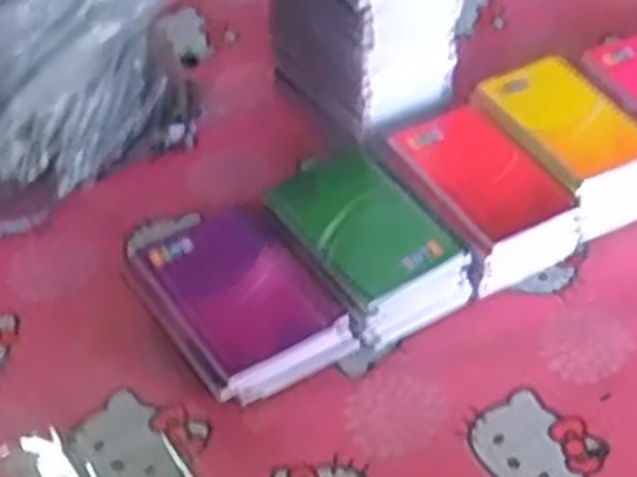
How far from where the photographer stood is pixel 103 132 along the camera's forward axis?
800 millimetres

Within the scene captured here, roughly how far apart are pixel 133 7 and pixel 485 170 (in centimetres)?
27.9

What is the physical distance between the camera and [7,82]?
0.721 meters

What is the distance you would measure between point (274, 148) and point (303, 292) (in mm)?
203

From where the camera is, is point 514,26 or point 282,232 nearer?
point 282,232

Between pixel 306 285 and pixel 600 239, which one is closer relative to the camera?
pixel 306 285

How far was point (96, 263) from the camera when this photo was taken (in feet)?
2.580

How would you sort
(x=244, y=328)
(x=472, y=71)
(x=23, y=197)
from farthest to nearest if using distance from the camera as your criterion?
(x=472, y=71) > (x=23, y=197) > (x=244, y=328)

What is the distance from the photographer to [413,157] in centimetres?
77.2

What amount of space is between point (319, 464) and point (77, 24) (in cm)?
34.1

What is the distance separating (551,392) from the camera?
702 millimetres

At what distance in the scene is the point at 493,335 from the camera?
73.7 cm

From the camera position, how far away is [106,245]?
0.801 meters

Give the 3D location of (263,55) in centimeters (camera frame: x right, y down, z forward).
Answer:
(-4.8, -16.0, 93.6)

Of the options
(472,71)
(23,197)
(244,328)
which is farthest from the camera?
(472,71)

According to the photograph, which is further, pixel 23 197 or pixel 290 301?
pixel 23 197

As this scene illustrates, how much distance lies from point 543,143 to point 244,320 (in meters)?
0.272

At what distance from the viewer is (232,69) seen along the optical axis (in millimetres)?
926

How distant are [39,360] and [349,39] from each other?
319 millimetres

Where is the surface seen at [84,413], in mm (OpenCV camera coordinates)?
(-157, 118, 694)

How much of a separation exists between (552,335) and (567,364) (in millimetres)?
27

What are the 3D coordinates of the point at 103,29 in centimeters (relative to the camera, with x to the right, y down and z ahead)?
(-14.8, -14.3, 73.8)

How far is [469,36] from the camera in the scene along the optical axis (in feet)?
3.295
